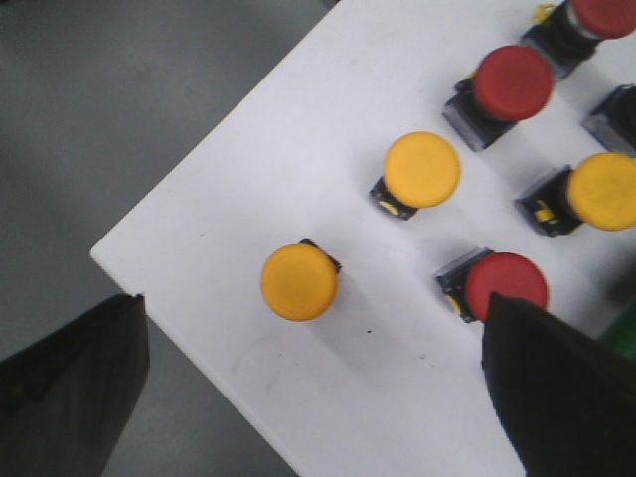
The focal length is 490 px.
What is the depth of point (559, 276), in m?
0.308
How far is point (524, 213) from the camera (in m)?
0.311
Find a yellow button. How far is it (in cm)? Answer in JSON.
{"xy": [422, 169], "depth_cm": 24.1}
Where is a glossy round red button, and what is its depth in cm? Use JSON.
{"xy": [610, 19], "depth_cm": 24.7}
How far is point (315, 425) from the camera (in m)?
0.307
